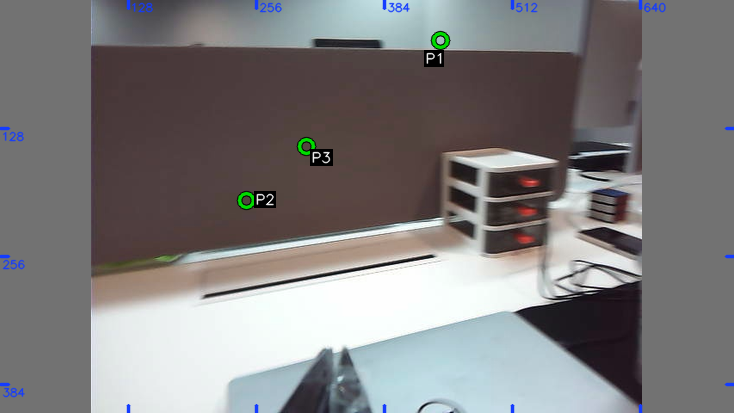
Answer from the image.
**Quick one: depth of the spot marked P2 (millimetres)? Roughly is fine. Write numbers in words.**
six hundred sixty millimetres

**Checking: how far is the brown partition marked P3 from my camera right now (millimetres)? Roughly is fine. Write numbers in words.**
six hundred sixty-four millimetres

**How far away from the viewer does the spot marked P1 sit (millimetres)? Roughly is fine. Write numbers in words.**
two thousand four hundred eighty-nine millimetres

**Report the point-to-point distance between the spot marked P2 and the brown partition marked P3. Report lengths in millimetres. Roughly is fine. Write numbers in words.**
one hundred thirty-seven millimetres

